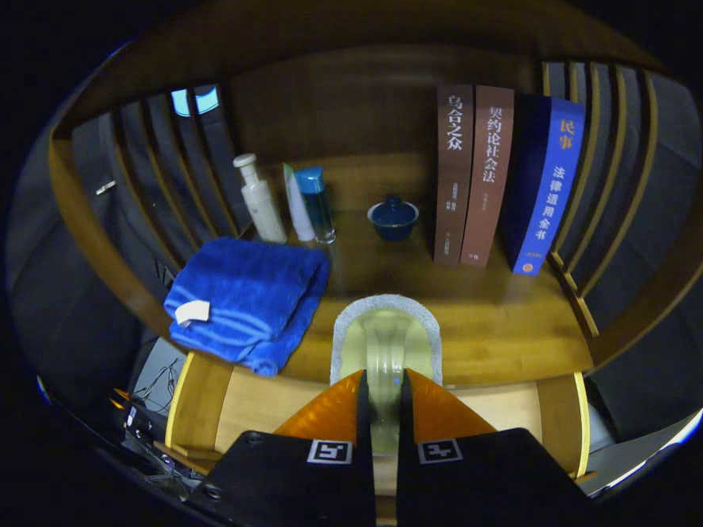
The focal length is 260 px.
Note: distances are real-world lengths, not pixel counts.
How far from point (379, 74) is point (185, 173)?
32.7cm

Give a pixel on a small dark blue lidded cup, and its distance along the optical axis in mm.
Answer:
(394, 217), 367 mm

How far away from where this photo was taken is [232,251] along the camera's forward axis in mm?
321

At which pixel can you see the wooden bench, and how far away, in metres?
[492, 322], 0.258 metres

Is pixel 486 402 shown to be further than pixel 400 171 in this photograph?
No

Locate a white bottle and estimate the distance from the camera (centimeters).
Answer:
(259,199), 37.4 centimeters

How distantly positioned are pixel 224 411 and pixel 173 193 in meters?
0.377

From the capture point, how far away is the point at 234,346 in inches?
9.80

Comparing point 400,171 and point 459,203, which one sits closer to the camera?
point 459,203

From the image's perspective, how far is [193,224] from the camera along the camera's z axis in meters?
0.351

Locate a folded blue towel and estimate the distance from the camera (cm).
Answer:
(245, 298), 26.5 cm

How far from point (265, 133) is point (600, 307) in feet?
3.615

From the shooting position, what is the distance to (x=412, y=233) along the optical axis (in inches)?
16.17

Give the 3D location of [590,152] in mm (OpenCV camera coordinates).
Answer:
(265, -153, 174)

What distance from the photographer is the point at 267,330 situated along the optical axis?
243mm

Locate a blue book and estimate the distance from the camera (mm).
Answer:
(548,187), 208 mm

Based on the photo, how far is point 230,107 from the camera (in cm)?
35.4

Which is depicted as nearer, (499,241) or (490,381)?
(490,381)

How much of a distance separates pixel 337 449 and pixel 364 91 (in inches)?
17.66

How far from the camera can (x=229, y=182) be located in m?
0.422

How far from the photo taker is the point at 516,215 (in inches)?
11.31

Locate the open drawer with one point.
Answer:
(253,406)

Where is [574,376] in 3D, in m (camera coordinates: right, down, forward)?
(0.245, 0.148, 0.184)
